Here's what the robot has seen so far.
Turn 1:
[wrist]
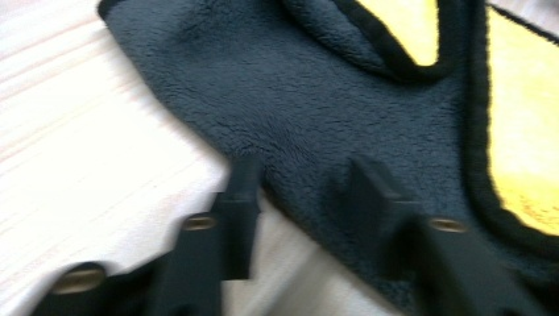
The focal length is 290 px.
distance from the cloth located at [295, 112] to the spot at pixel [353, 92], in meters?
About 0.032 m, straight-line.

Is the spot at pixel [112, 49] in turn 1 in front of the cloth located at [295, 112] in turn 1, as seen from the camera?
no

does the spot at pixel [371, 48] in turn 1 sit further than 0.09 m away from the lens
yes

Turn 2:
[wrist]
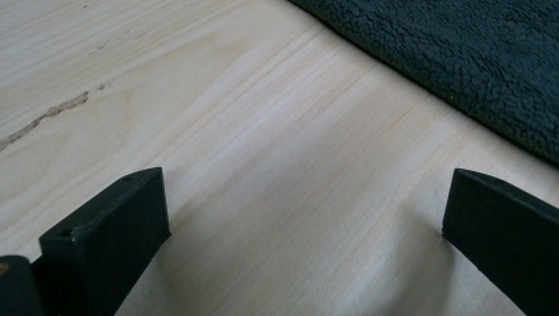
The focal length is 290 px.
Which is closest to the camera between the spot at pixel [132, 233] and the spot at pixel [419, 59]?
It looks like the spot at pixel [132, 233] is nearer.

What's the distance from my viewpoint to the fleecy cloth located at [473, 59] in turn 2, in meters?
Looks like 0.120 m.

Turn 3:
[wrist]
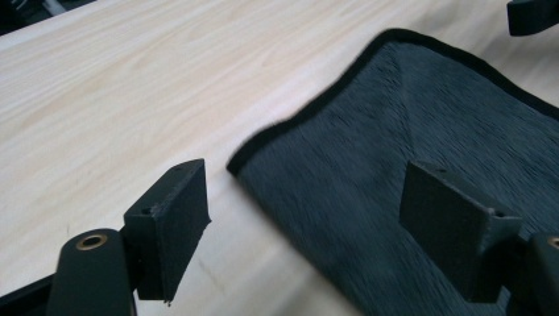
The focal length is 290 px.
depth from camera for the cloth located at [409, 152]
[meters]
It's about 0.168 m away.

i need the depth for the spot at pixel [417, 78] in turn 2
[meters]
Approximately 0.123 m.

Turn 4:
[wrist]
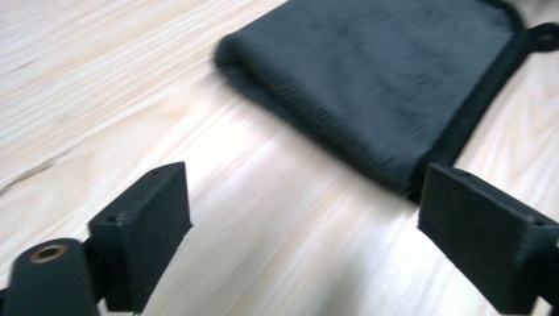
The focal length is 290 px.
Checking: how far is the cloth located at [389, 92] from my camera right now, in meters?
Somewhere near 0.176 m.

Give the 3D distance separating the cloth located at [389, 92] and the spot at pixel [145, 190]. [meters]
0.153 m

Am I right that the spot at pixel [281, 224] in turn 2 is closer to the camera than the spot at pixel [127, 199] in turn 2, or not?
no

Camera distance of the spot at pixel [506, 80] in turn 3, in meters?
0.200 m.

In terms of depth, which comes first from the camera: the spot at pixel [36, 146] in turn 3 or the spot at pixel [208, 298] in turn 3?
The spot at pixel [208, 298] in turn 3 is closer.

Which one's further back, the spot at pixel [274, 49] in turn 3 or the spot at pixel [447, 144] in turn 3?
The spot at pixel [274, 49] in turn 3 lies farther out.

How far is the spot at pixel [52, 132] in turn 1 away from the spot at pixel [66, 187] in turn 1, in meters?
About 0.028 m apart.

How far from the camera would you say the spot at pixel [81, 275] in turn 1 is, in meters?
The spot at pixel [81, 275] in turn 1 sits about 0.055 m away.

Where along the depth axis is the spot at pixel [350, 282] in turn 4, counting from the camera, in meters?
Depth: 0.126 m.

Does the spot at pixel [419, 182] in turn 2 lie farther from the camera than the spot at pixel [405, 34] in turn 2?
no

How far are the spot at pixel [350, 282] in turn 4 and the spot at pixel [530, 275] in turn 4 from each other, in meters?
Looks like 0.075 m.

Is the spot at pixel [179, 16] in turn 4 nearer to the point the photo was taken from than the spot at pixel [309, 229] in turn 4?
no

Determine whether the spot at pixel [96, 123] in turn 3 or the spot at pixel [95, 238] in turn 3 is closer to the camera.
Closer: the spot at pixel [95, 238] in turn 3

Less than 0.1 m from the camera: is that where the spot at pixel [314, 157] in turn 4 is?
no

